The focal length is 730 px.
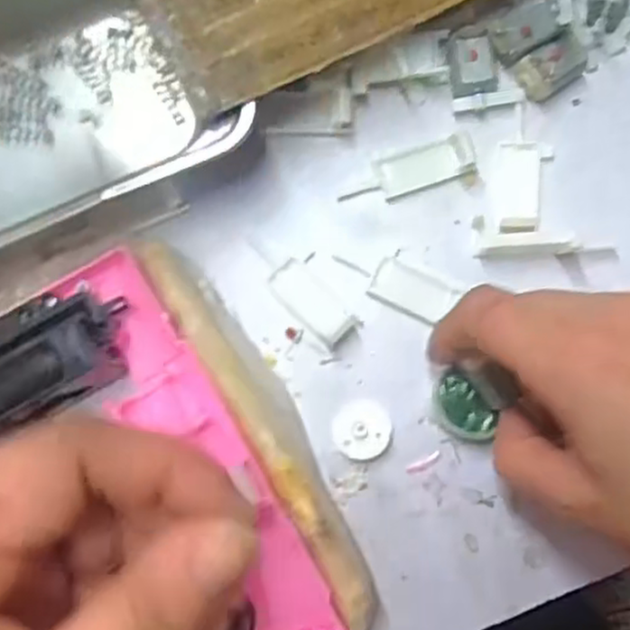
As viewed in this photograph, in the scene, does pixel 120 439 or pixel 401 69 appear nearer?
pixel 120 439

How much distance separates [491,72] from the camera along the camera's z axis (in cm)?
31.1

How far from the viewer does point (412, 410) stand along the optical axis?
0.993 feet

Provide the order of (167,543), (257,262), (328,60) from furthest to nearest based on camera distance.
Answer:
(257,262)
(328,60)
(167,543)

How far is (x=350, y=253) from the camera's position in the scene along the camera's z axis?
0.311 m

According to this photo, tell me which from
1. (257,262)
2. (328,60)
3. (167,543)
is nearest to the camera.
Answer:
(167,543)

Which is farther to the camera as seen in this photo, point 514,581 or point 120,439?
point 514,581

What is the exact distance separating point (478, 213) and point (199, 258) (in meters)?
0.121

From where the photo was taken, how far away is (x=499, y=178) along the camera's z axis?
12.31 inches

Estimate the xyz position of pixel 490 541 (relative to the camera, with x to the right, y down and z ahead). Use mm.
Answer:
(71, 91, 295)

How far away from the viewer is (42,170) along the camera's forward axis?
0.313 meters

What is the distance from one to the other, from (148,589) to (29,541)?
2.5 centimetres

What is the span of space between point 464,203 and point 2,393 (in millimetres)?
197

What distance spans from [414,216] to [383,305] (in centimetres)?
4.2

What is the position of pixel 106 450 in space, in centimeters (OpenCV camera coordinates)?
(-4.3, 2.8, 15.1)

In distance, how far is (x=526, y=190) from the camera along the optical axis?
1.017 ft

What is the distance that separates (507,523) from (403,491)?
1.71 inches

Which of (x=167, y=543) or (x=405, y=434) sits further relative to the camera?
(x=405, y=434)

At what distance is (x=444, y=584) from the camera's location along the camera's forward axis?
29.3cm

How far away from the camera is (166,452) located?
6.14 inches

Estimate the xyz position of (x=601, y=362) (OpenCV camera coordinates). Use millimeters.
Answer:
(83, 14, 212)

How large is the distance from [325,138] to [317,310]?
0.076 metres

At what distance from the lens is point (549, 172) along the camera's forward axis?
0.316 meters
